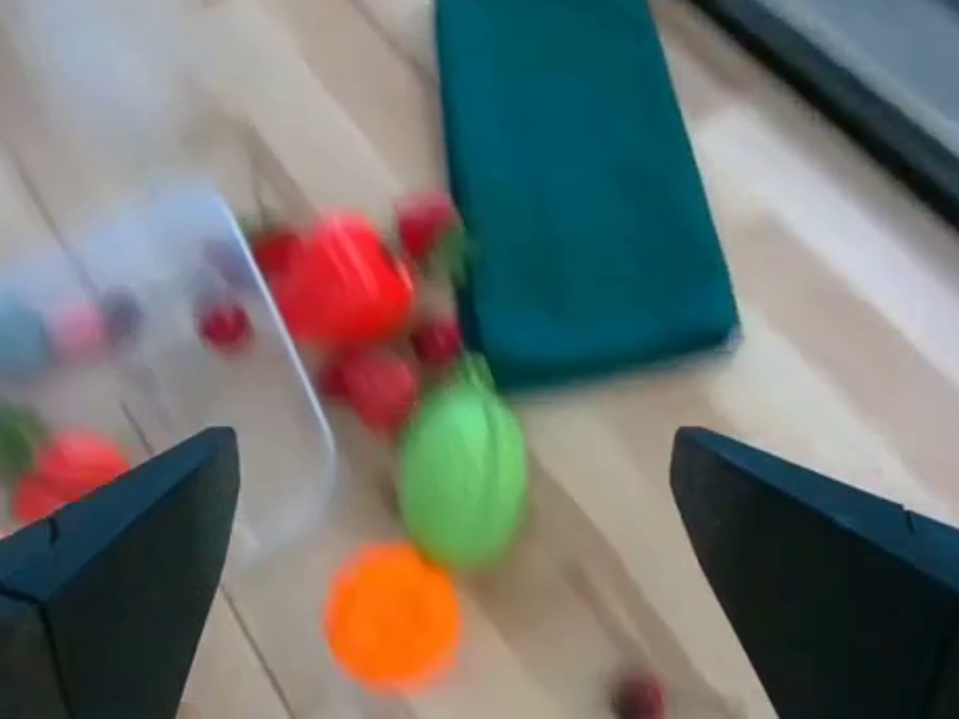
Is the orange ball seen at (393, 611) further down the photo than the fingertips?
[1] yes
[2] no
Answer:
1
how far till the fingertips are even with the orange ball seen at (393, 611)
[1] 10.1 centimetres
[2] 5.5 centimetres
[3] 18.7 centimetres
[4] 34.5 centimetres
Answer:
1
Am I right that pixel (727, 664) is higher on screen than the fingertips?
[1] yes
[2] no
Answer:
2
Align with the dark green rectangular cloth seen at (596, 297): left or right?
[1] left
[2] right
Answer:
2
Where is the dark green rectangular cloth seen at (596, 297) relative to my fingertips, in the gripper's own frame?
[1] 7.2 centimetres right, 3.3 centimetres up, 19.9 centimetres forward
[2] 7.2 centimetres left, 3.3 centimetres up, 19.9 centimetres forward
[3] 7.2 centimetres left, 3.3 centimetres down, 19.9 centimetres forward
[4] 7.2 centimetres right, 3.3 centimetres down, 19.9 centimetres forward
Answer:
4
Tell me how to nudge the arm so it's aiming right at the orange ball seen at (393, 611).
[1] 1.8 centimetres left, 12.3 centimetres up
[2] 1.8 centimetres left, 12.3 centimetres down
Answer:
2
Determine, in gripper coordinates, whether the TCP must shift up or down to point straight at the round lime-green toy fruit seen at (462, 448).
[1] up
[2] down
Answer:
2
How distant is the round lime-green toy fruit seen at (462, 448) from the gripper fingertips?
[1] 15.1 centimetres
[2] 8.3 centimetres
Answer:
1
